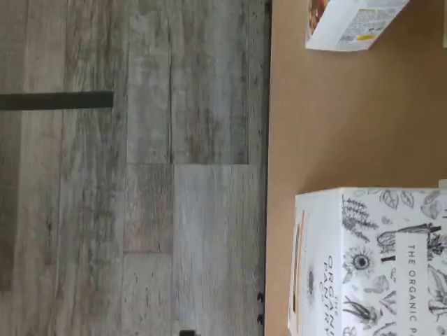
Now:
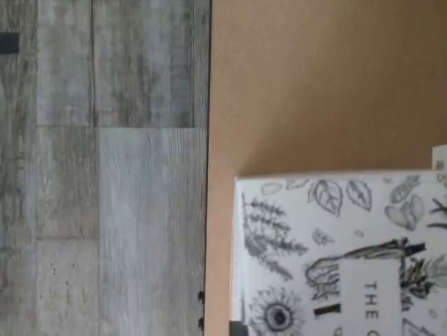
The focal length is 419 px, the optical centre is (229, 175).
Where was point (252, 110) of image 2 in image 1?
[301, 152]
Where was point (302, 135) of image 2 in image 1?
[339, 170]
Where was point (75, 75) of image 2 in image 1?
[156, 124]
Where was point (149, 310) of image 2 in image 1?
[212, 312]
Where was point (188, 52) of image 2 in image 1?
[244, 106]
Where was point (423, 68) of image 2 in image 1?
[430, 121]
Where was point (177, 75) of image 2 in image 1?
[235, 123]
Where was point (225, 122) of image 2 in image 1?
[281, 161]
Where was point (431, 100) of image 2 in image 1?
[437, 145]
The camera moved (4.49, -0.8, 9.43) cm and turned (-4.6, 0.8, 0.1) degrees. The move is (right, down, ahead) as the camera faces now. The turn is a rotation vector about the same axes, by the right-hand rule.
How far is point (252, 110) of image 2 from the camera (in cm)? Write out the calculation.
In image 1: (301, 152)
Lens distortion: small
Without the rotation = (301, 152) rotated by (4.6, -0.8, -0.1) degrees = (295, 118)
Disparity in x = 295 − 252 = 43 px
Pixels from centre = 295 − 229 = 66 px
Depth = (focal length × move right − pixels from centre × move ahead) ÷ disparity = (419 × 4.49 − 66 × 9.43) ÷ 43 = (1881.31 − 622.38) ÷ 43 = 1258.93 ÷ 43 = 29.3 cm
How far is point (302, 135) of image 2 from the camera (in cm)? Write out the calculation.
In image 1: (339, 170)
Lens distortion: small
Without the rotation = (339, 170) rotated by (4.6, -0.8, -0.1) degrees = (333, 136)
Disparity in x = 333 − 302 = 31 px
Pixels from centre = 333 − 229 = 104 px
Depth = (focal length × move right − pixels from centre × move ahead) ÷ disparity = (419 × 4.49 − 104 × 9.43) ÷ 31 = (1881.31 − 980.72) ÷ 31 = 900.59 ÷ 31 = 29.1 cm
